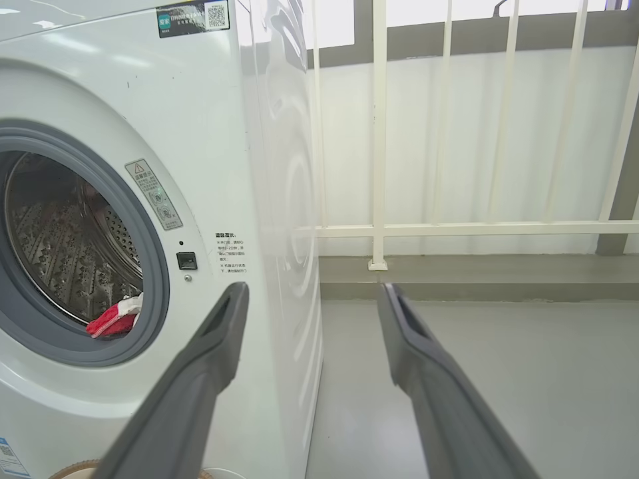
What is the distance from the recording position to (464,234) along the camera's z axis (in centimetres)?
123.1

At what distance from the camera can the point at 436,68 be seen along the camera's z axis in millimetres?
1131

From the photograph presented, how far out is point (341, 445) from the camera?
24.61 inches

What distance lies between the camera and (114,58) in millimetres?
292

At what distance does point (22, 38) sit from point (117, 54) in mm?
103

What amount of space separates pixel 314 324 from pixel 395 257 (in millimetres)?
768

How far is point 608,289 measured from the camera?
1.092 m

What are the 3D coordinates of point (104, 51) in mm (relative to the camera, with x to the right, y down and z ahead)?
(-193, -169, 291)

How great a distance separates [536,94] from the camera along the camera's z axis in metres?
1.120

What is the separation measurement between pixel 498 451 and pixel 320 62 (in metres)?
1.267

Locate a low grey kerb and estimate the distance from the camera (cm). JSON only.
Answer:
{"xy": [509, 275], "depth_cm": 118.2}

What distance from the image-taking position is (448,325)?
40.67 inches

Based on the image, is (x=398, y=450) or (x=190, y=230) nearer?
(x=190, y=230)

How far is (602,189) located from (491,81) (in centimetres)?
55.3

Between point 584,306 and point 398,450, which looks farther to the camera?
point 584,306

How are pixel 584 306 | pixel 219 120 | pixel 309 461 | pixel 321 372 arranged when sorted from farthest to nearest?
pixel 584 306 > pixel 321 372 > pixel 309 461 > pixel 219 120

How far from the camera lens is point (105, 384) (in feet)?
1.448

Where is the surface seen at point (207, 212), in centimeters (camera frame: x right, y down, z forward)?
(-11.2, -2.7, 32.5)

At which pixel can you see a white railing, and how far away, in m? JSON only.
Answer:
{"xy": [377, 133], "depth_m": 1.132}
